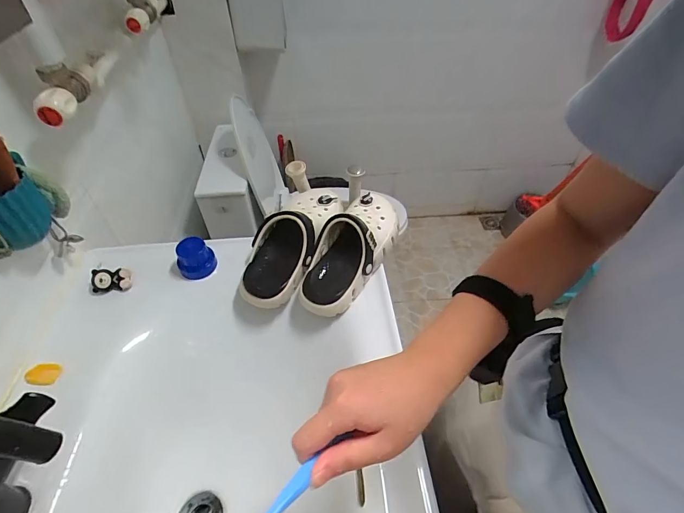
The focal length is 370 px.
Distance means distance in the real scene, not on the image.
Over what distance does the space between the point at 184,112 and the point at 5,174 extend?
0.815 metres

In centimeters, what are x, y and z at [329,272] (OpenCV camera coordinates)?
(-1.9, 2.5, 58.7)

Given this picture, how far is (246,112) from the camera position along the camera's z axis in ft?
3.634

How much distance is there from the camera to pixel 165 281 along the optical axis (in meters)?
0.627

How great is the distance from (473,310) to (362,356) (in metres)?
0.385

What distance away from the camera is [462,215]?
199.4 cm

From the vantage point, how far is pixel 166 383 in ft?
1.917

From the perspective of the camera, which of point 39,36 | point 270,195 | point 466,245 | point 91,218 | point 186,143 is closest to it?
point 39,36

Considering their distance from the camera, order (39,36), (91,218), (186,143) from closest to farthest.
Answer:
(39,36) < (91,218) < (186,143)

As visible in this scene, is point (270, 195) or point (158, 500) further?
point (270, 195)

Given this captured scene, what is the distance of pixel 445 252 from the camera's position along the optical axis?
1.834 metres

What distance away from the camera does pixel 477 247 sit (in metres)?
1.868

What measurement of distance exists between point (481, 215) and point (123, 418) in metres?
1.866

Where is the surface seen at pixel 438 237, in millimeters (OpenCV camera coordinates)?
(493, -97, 1874)

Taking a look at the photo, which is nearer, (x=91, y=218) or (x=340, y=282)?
(x=340, y=282)

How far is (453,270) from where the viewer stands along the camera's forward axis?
1.808m

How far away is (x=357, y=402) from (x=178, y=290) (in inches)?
18.85

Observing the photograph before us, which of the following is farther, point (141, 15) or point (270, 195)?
point (270, 195)

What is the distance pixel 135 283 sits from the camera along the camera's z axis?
23.94 inches

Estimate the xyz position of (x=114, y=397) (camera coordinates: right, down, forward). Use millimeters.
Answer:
(-328, 204, 542)

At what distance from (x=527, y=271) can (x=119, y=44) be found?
36.64 inches

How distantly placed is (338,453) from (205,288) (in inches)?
18.62

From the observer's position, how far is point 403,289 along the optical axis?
1624 millimetres
